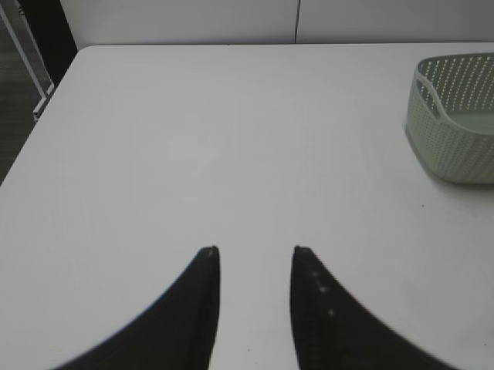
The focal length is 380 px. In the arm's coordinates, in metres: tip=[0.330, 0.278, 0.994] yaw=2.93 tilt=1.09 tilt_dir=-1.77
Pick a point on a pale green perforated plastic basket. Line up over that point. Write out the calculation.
Pale green perforated plastic basket: at (450, 123)
Where the gripper would land: below the picture
Gap right in the picture: about 0.197 m
Gap up in the picture: about 0.240 m
Picture right, in the arm's axes = (cos(yaw), sin(yaw)) = (cos(2.93), sin(2.93)) = (-0.978, 0.210)
Picture up, in the arm's axes = (-sin(yaw), cos(yaw)) = (-0.210, -0.978)
Move = gap right * picture right + gap up * picture up = 0.197 * (-0.978, 0.210) + 0.240 * (-0.210, -0.978) = (-0.243, -0.193) m
Goal = tip + move = (0.330, 0.278) + (-0.243, -0.193) = (0.087, 0.085) m
Length of the move = sqrt((-0.243)^2 + (-0.193)^2) = 0.310 m
Lined up before the move (within 0.02 m)? 0.310 >= 0.02, so no
